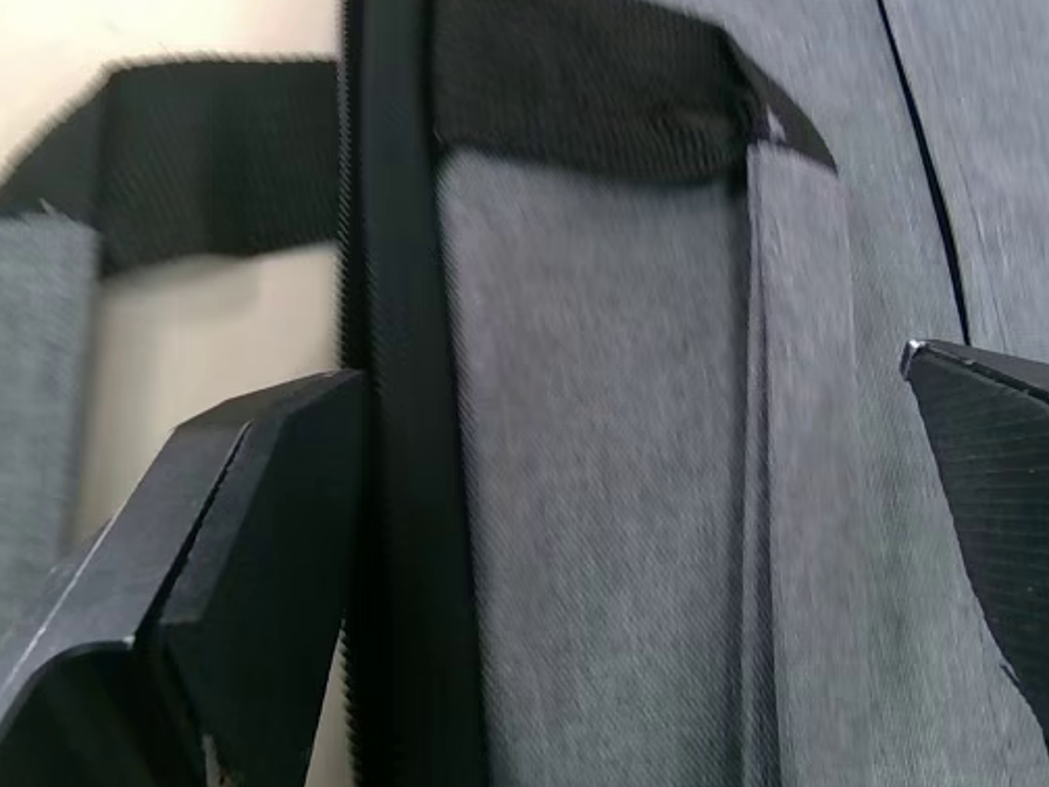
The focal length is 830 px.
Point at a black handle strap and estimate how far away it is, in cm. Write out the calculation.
Position in the image: (587, 82)
Opposite edges: (433, 45), (807, 117)
Size in the image = sqrt((807 - 433)**2 + (117 - 45)**2) = 381 px
Real size ~ 6.3 cm
Distance from the camera = focal length * real size / size in the image = 830 * 6.3 / 381 = 13.7 cm
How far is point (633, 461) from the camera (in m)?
0.108
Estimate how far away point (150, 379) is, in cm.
11.3
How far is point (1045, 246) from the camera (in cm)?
14.6
